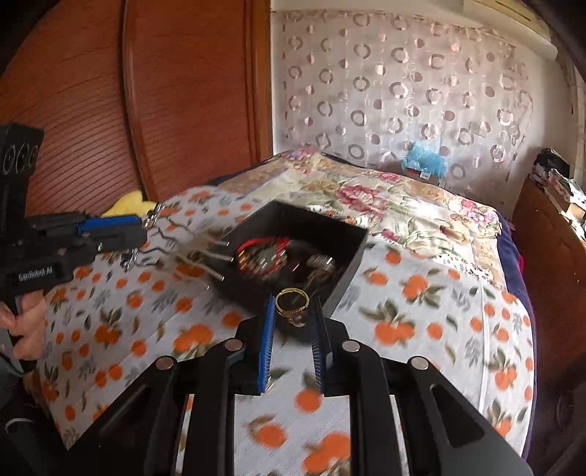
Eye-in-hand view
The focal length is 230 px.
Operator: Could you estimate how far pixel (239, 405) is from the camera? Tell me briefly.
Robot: Approximately 150 mm.
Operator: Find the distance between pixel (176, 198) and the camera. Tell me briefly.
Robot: 425 mm, roughly.
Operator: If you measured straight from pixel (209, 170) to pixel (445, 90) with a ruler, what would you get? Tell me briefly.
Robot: approx 1831 mm
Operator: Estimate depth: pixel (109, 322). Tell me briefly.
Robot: Around 199 mm.
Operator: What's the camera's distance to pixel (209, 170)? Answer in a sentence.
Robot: The depth is 1054 mm.
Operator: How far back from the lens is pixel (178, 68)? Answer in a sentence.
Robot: It's roughly 637 mm from the lens.
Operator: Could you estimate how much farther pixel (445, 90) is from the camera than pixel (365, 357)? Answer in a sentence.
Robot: Pixel (445, 90) sits 1056 mm further back.
